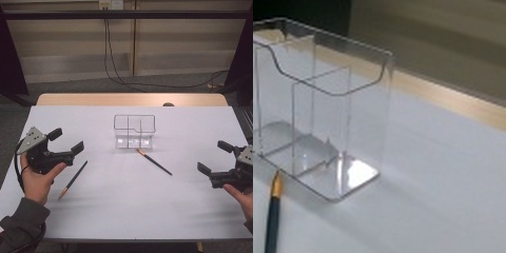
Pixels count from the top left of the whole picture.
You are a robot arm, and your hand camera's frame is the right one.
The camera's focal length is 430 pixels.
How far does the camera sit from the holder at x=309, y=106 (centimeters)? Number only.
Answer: 28
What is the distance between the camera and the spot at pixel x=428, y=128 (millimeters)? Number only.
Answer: 421
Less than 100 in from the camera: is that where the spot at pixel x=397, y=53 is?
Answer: Yes
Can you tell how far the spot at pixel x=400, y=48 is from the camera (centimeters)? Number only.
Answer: 176
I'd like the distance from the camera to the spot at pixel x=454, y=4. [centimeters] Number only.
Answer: 158
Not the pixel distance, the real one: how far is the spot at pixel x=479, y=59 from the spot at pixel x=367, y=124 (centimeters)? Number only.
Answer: 137
